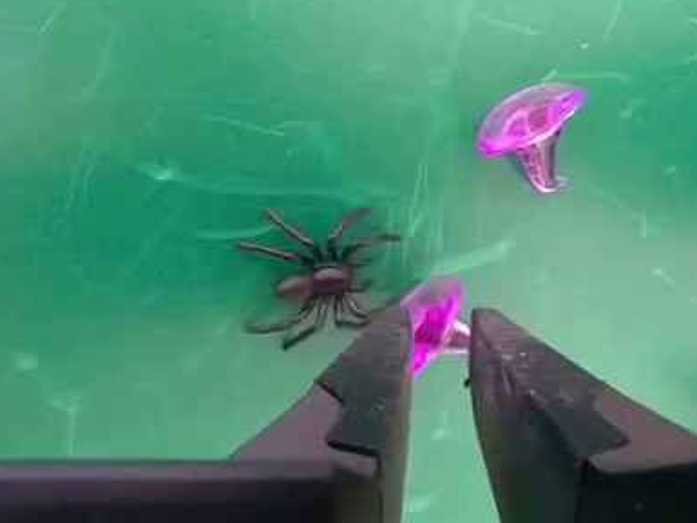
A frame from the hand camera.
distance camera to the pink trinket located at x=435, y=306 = 12.8 centimetres
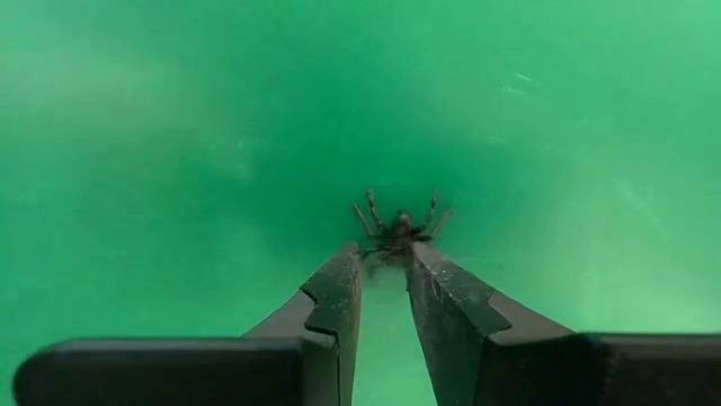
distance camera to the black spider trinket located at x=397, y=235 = 10.9 centimetres
